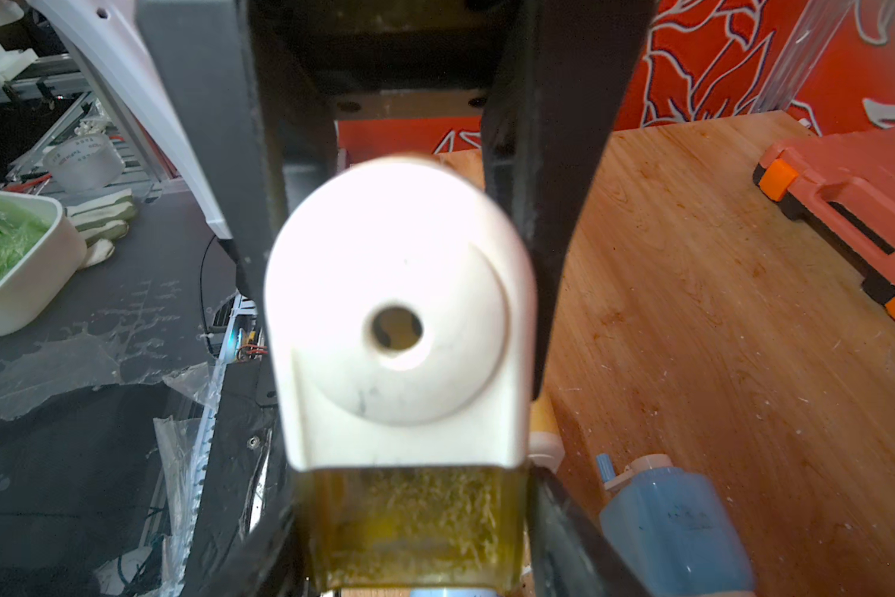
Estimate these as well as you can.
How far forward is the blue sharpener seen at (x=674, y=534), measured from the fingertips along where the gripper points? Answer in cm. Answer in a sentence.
For the fingertips to be even with the blue sharpener seen at (x=674, y=534), the arm must advance 8.0 cm.
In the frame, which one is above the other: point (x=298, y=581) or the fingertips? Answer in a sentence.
In the frame, the fingertips are above point (x=298, y=581).
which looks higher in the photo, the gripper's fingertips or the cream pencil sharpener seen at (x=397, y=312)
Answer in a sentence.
The cream pencil sharpener seen at (x=397, y=312) is higher in the photo.
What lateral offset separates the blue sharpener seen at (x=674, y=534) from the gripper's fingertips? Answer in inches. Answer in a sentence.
The lateral shift required before the jaws line up with the blue sharpener seen at (x=674, y=534) is 5.8 in right.
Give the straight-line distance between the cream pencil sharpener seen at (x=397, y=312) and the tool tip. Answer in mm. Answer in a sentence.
The Euclidean distance from the gripper fingertips to the cream pencil sharpener seen at (x=397, y=312) is 55 mm.
